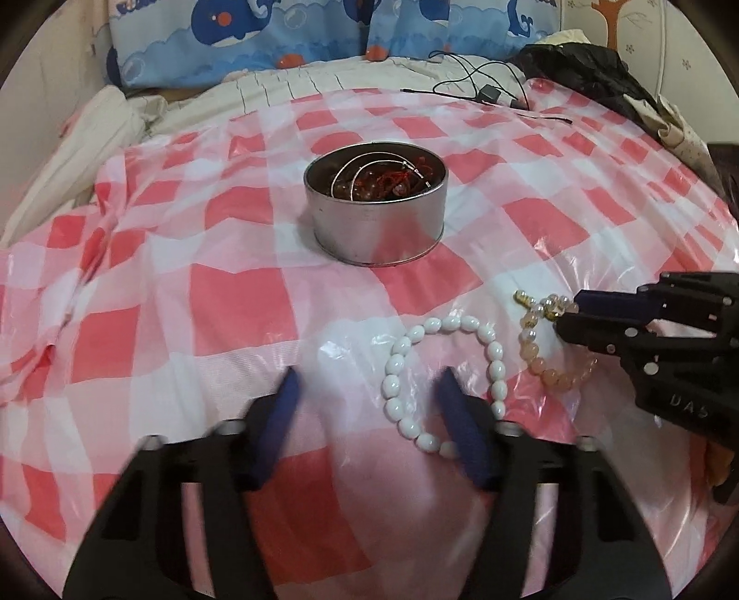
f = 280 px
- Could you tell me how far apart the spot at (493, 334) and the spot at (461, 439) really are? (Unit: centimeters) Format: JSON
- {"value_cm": 6.5}
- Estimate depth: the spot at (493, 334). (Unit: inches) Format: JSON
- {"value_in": 5.2}
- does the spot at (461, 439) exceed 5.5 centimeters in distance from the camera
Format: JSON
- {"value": true}
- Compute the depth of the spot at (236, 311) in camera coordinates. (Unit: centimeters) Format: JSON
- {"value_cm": 13.2}
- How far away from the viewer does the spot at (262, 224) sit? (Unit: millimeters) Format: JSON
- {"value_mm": 193}
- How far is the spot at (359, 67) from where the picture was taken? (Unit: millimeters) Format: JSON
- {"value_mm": 573}
